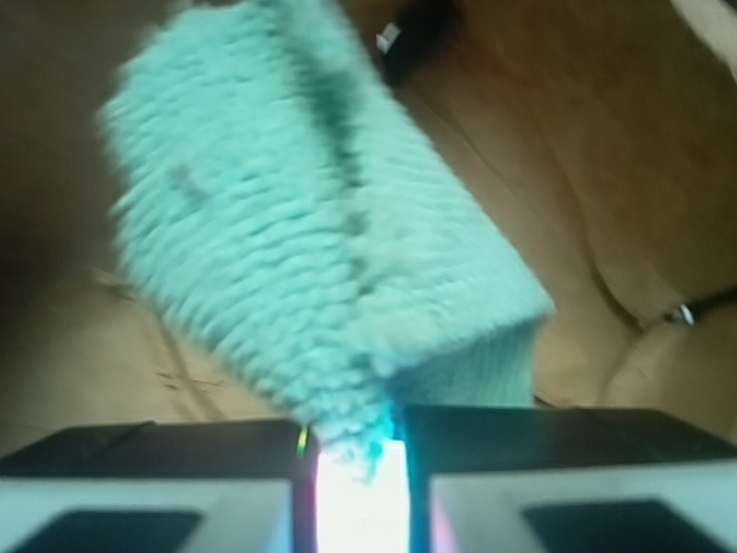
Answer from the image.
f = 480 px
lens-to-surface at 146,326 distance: 17.6 cm
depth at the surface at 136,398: 16.8 cm
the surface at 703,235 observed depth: 15.4 cm
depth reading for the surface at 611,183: 17.7 cm
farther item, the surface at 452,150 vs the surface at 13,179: the surface at 452,150
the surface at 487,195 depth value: 21.4 cm
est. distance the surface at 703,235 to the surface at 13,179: 23.4 cm
